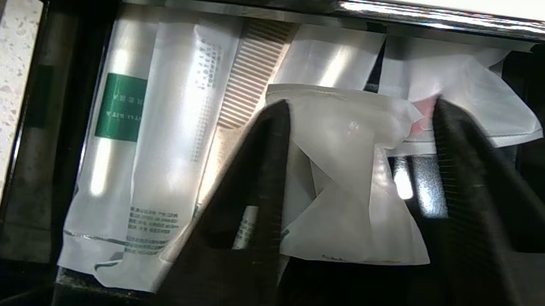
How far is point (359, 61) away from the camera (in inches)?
7.13

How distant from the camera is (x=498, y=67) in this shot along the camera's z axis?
175mm

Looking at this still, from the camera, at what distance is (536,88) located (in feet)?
0.551

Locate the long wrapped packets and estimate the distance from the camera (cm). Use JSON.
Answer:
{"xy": [162, 145], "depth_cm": 18.4}

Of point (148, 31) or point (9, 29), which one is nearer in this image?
point (148, 31)

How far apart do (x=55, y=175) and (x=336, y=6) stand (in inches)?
5.52

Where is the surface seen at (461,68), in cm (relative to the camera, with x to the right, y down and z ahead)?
(7.5, -3.3, 16.7)

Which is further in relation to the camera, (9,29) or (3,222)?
(9,29)

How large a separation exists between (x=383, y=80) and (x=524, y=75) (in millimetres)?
59

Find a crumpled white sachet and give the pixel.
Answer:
(352, 186)

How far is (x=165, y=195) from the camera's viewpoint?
0.180 metres

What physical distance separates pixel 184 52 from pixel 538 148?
5.76 inches

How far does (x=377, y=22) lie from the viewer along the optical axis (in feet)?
0.482

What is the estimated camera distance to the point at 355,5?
14.6 cm

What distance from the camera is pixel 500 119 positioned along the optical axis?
0.160 m

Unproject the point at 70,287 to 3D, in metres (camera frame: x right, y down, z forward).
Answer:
(-0.087, 0.058, 0.206)

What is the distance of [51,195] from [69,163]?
0.60 inches

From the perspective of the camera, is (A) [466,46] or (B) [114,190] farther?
(B) [114,190]

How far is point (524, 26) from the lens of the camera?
13.6cm
